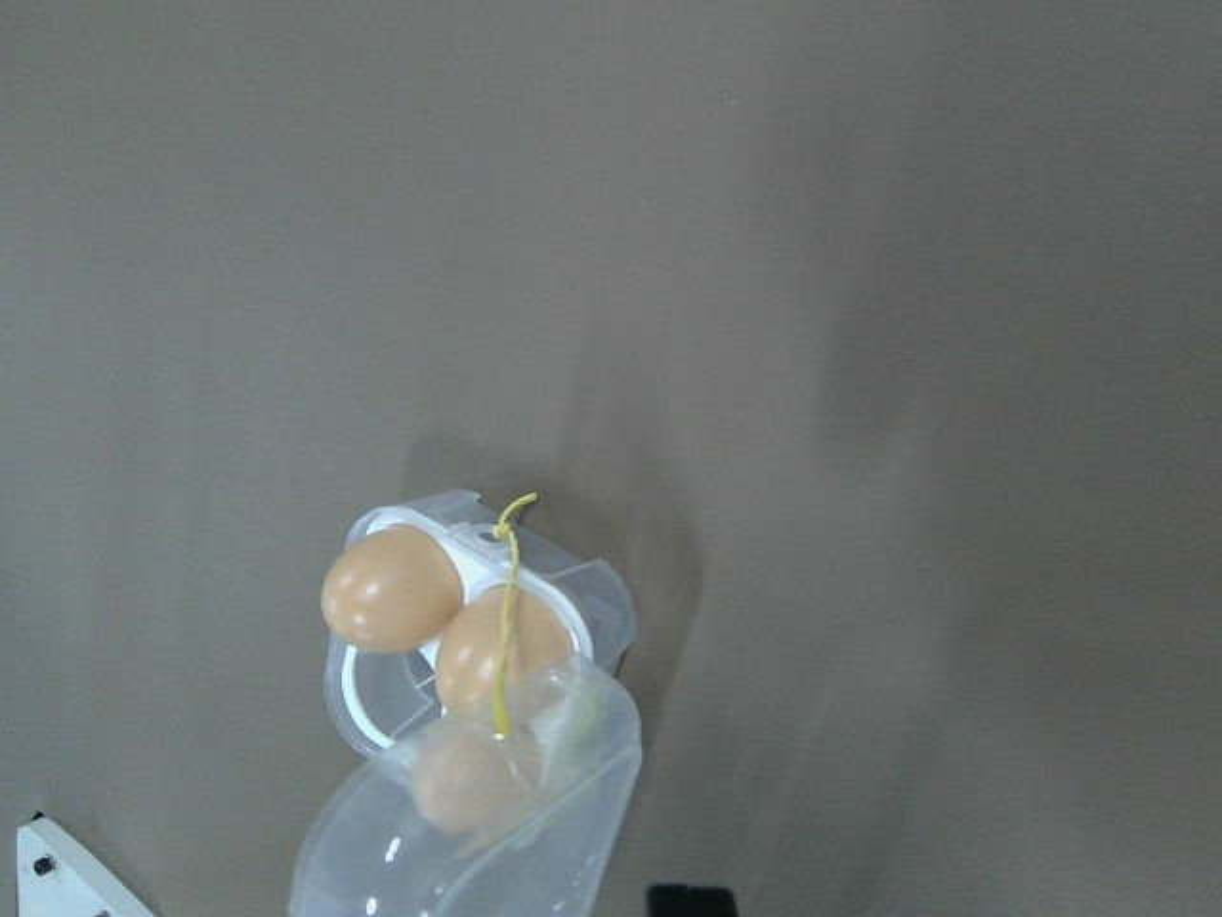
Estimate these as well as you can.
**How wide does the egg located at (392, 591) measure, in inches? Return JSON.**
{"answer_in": 1.7}

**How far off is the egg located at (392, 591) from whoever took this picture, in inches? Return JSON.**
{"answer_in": 11.1}

